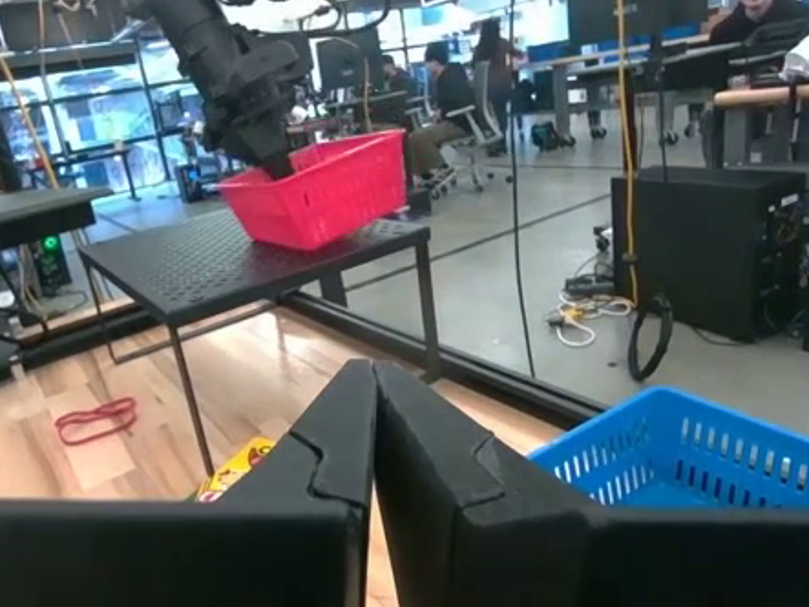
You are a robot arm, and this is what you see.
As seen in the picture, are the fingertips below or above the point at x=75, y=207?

below

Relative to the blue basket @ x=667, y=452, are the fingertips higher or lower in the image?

higher

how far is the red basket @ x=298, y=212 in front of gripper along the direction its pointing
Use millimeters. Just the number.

312

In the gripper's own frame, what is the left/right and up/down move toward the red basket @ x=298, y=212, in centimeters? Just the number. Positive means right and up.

-2.8, -4.5

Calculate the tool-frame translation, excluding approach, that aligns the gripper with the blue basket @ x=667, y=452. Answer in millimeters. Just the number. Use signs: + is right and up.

188, -155

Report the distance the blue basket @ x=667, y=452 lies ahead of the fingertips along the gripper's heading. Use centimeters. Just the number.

18.9

